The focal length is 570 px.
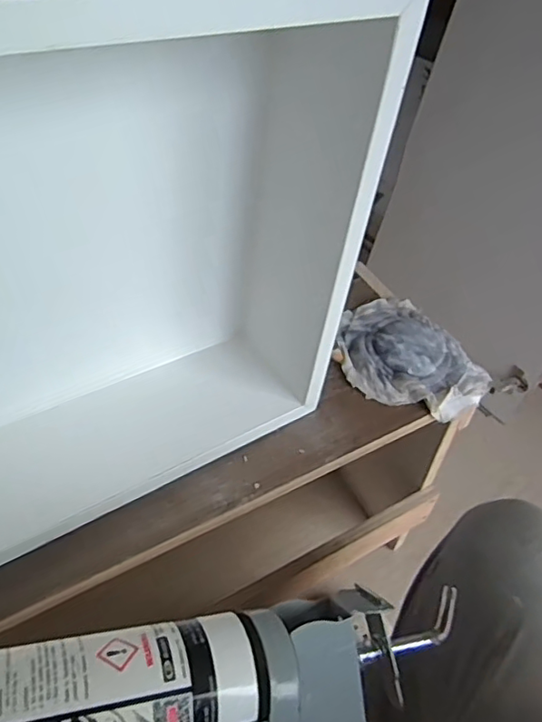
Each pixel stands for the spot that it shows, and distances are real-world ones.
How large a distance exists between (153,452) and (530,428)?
2.836 ft

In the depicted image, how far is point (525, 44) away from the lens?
41.19 inches

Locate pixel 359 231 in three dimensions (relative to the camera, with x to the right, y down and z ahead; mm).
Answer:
(70, -103, 451)

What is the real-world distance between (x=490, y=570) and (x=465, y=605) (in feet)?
0.14

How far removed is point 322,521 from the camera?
1004 millimetres

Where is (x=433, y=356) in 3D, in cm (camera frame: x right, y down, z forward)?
(18.7, -0.5, 65.4)

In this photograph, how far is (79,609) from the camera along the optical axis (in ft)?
2.84

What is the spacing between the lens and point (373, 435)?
1.945ft

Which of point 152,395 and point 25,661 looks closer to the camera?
point 25,661

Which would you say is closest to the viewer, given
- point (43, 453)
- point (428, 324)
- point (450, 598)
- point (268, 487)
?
point (450, 598)

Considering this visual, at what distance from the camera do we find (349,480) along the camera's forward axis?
1.03m

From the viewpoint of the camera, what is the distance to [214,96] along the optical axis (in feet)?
1.53

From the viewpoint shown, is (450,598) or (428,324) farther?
(428,324)

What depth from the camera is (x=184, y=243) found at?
534mm

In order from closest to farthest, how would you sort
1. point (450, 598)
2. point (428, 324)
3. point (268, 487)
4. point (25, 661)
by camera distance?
point (25, 661)
point (450, 598)
point (268, 487)
point (428, 324)

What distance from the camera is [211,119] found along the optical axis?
47.8 centimetres

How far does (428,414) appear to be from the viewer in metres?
0.62

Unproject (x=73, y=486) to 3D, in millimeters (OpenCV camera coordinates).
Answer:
(-177, 113, 510)

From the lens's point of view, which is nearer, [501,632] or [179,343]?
[501,632]

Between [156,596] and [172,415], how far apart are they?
1.655 feet

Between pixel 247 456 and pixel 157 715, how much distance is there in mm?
373

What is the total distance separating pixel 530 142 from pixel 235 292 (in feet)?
2.88

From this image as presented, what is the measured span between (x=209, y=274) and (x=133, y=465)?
0.20 metres
